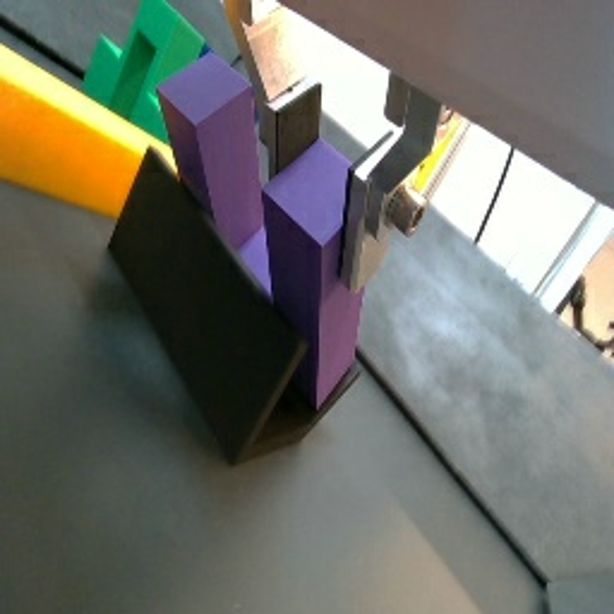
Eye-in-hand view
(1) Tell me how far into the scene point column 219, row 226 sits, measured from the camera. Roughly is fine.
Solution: 18 centimeters.
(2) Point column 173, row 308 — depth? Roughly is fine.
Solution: 17 centimeters.
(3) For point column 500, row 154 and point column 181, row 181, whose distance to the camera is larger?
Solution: Point column 500, row 154.
